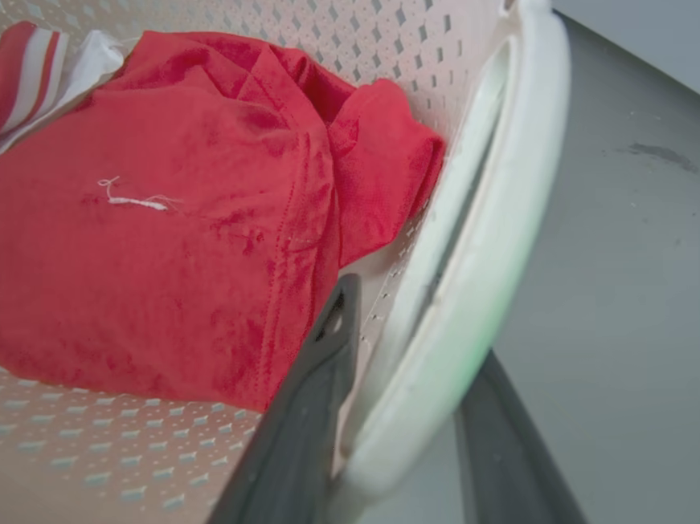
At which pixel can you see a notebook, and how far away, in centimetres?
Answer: This image doesn't seem to have a notebook in it.
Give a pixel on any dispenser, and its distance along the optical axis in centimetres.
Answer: I'd need a view that shows the dispenser, and this one doesn't.
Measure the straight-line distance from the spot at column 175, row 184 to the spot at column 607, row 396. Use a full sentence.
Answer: The 3D distance between the spot at column 175, row 184 and the spot at column 607, row 396 comes to 28.0 centimetres.
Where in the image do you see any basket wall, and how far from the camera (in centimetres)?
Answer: column 116, row 2, 26.4 centimetres
